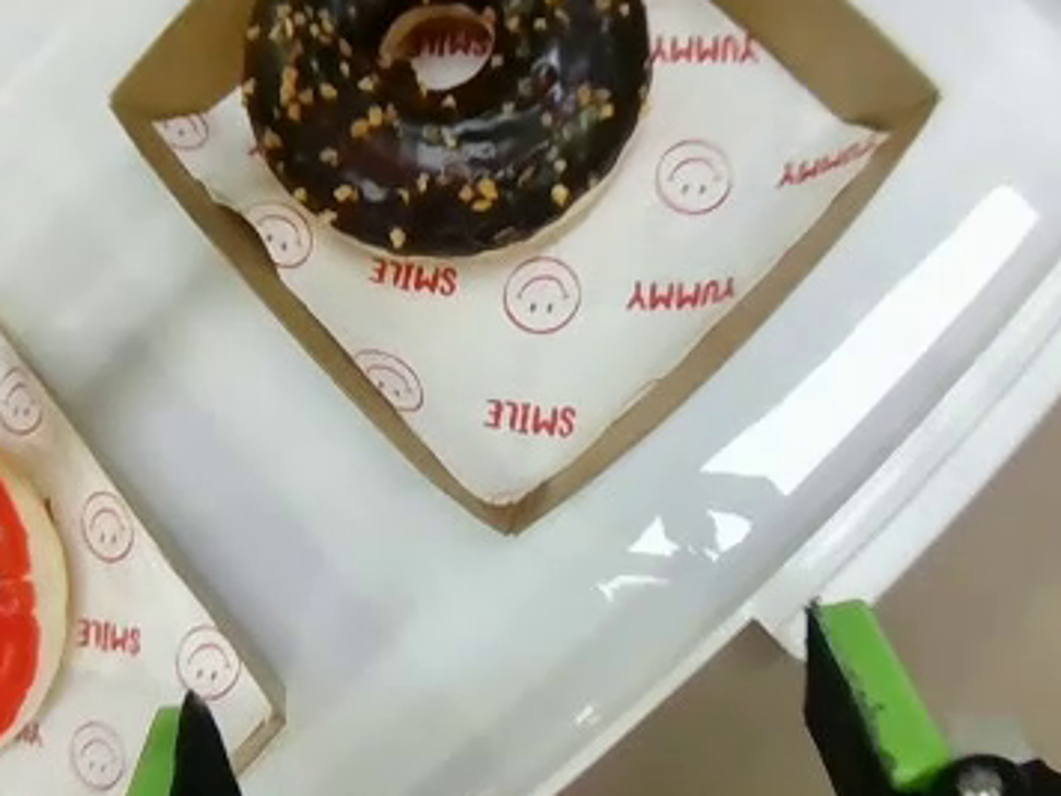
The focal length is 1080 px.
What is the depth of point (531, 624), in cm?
22.8
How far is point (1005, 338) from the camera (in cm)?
21.1
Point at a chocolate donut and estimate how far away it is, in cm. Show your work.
Position in the image: (418, 168)
Endpoints: (251, 118), (640, 6)
Size in pixels = √((640 − 251)² + (118 − 6)²) = 405 px
Physical size ≈ 8.9 cm
Depth = focal length × physical size / size in pixels = 1080 × 8.9 / 405 = 23.7 cm
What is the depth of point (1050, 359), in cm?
20.8
